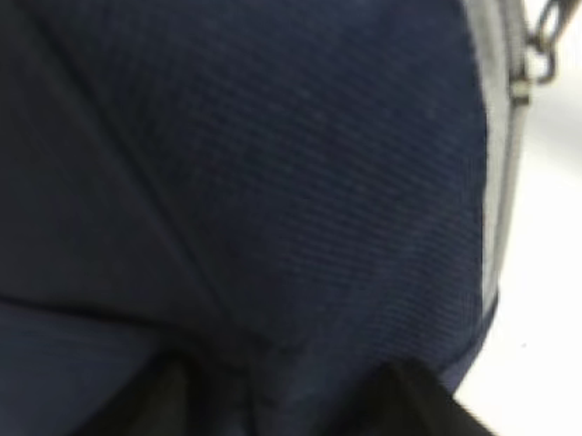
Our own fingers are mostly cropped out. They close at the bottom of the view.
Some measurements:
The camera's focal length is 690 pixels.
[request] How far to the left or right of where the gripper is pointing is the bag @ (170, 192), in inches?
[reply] Left by 0.6 in.
